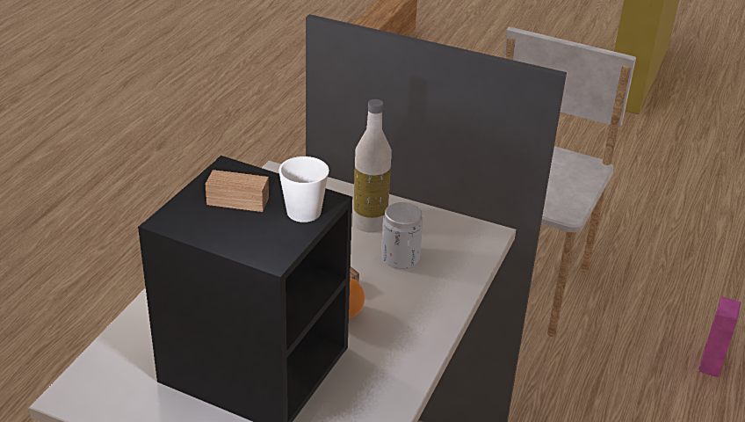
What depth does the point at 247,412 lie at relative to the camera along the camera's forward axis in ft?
5.672

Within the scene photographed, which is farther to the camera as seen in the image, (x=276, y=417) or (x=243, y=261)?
(x=276, y=417)

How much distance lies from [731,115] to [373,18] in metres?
1.704

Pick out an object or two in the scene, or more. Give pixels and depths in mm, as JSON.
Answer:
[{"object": "cup", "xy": [303, 194], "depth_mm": 1584}, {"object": "block", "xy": [237, 191], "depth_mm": 1628}]

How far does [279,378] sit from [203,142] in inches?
105.81

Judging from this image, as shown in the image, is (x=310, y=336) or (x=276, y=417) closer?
(x=276, y=417)

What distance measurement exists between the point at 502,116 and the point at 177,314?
3.245 ft

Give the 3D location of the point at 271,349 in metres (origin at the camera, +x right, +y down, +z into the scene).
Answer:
(-0.162, 0.221, 1.610)

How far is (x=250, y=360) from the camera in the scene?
1649 mm

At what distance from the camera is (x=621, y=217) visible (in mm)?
3888

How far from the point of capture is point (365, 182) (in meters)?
2.110

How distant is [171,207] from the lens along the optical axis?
164.5cm

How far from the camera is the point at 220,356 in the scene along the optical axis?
1.679m

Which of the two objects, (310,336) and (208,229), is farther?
(310,336)

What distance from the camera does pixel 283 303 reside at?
1.551 meters

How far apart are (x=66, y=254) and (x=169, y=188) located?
0.521 meters

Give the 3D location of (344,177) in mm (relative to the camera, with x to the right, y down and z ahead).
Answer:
(-72, -88, 2621)

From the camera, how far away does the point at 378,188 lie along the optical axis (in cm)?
211.9
